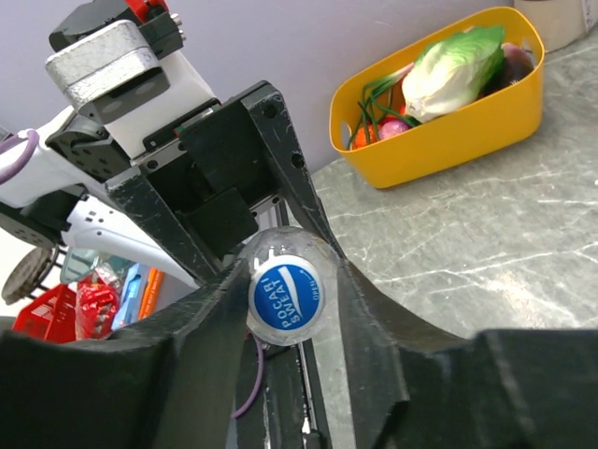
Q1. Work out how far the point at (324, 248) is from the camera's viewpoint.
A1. Approximately 196 millimeters

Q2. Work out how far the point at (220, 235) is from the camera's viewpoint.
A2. Approximately 254 millimeters

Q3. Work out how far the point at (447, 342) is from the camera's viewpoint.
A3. Approximately 65 millimeters

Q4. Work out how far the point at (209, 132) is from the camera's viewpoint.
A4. Approximately 208 millimeters

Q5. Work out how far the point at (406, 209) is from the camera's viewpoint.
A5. Approximately 591 millimeters

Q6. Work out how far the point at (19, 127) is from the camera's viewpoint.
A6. Approximately 661 millimeters

